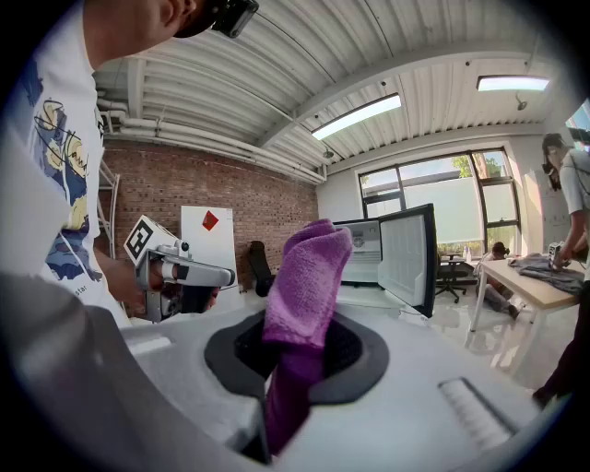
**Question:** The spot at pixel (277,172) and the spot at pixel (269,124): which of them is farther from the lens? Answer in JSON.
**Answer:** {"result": "spot at pixel (277,172)"}

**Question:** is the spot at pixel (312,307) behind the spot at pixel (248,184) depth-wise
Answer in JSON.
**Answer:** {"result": false}

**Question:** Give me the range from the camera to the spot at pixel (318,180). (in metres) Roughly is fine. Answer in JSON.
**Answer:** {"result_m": 3.1}

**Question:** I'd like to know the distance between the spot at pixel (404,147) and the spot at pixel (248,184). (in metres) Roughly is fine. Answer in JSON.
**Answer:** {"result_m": 2.9}

